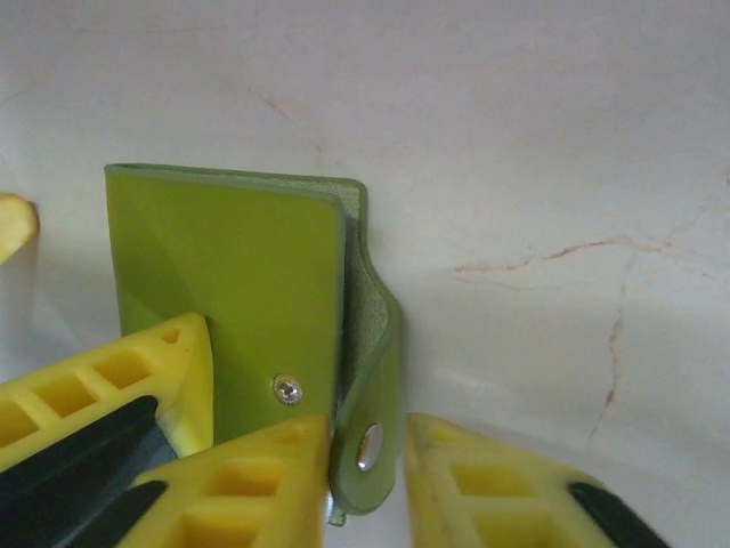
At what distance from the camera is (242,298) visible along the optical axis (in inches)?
4.62

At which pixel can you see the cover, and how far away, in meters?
(228,285), 0.118 meters

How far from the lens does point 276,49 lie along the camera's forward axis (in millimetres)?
111

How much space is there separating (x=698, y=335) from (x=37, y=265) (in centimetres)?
21.2

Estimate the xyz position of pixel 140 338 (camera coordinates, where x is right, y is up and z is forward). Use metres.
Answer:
(-0.051, -0.015, 0.103)

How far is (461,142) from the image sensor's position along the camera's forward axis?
9.9 cm

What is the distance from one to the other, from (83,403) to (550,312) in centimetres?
10.2

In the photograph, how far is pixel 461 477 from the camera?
73 millimetres

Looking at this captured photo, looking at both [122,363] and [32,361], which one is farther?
[32,361]

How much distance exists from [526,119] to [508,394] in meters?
0.06

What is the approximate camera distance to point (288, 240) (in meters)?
0.11

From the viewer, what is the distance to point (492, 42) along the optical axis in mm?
91

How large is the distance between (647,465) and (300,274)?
0.296ft

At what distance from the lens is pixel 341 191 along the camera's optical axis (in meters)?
0.11

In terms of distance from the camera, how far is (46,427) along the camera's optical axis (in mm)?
76

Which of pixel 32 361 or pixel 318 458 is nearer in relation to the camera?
pixel 318 458

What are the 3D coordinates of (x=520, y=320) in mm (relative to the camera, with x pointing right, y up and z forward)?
(36, -11, 103)

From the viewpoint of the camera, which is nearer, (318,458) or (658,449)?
(318,458)
